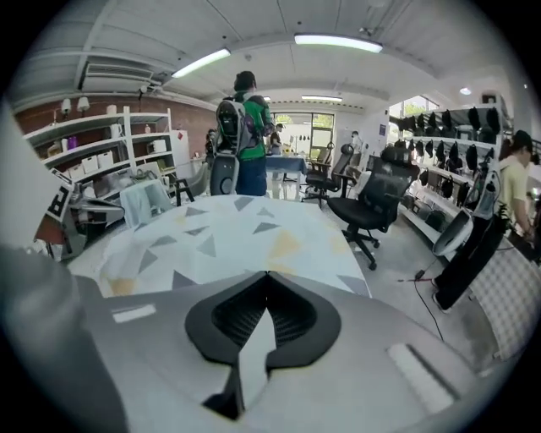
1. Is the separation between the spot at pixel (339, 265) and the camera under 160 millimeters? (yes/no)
No
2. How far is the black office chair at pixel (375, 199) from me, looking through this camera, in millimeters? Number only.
1063
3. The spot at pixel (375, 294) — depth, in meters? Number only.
0.73
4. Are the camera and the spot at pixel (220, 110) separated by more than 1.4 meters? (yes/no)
No
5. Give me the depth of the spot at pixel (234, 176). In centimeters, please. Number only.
104
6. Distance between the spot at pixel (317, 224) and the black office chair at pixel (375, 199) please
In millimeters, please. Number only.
1203
